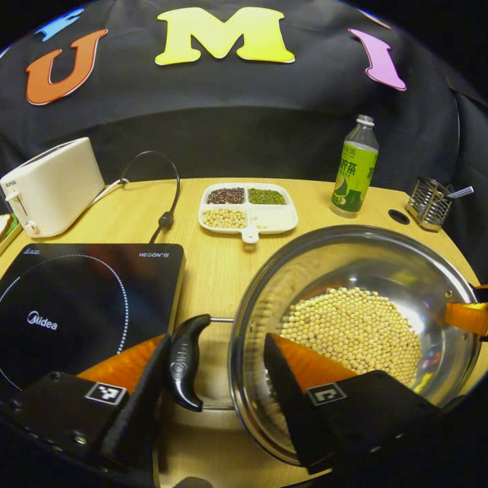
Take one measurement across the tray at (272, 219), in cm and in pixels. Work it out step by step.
Physical span ≈ 15.4 cm
Edge pixels: (198, 213), (296, 213)
Span in pixels = 296 - 198 = 98 px
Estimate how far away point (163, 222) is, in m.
0.311
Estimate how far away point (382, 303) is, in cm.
18.1
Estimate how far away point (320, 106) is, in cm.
38.1
